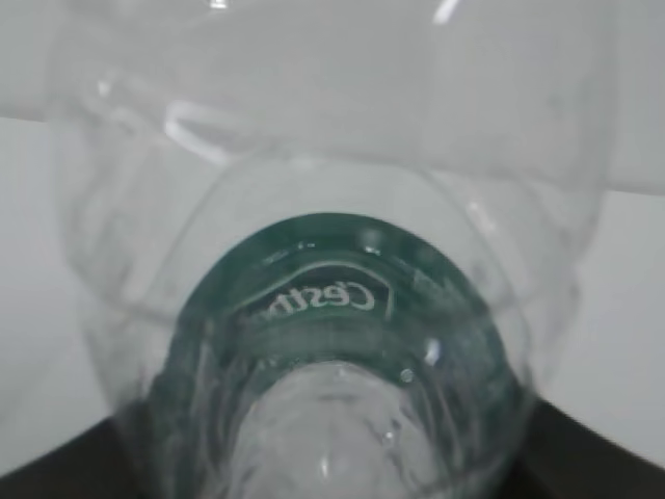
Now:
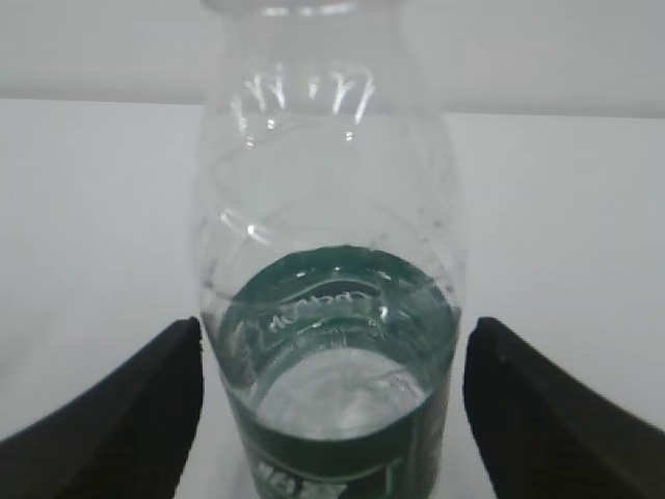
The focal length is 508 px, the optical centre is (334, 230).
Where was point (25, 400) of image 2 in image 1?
[4, 417]
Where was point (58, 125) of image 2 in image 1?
[42, 146]
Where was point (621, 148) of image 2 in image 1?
[559, 216]
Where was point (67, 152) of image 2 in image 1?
[49, 175]
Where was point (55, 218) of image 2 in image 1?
[36, 241]
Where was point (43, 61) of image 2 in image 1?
[31, 84]
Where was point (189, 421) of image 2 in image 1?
on the gripper
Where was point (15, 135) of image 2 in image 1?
out of view
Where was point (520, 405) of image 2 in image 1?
on the gripper
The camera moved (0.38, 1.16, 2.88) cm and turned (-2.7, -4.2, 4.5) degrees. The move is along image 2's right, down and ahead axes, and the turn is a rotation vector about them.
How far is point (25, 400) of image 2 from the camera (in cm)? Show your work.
Same point in image 1: (4, 417)
Lens distortion: small
With the camera's turn undone = (4, 417) rotated by (2.7, 4.2, -4.5) degrees = (73, 405)
Shift in x = 73 − 25 = 48 px
Pixels from centre = 73 − 334 = -261 px
Depth = (focal length × move right − pixels from centre × move ahead) ÷ shift = (508 × 0.38 − (-261) × 2.88) ÷ 48 = (193.04 − (-751.68)) ÷ 48 = 944.72 ÷ 48 = 19.7 cm
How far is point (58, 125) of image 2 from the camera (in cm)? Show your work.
Same point in image 1: (42, 146)
Lens distortion: small
With the camera's turn undone = (42, 146) rotated by (2.7, 4.2, -4.5) degrees = (81, 146)
Shift in x = 81 − 58 = 23 px
Pixels from centre = 81 − 334 = -253 px
Depth = (focal length × move right − pixels from centre × move ahead) ÷ shift = (508 × 0.38 − (-253) × 2.88) ÷ 23 = (193.04 − (-728.64)) ÷ 23 = 921.68 ÷ 23 = 40.1 cm
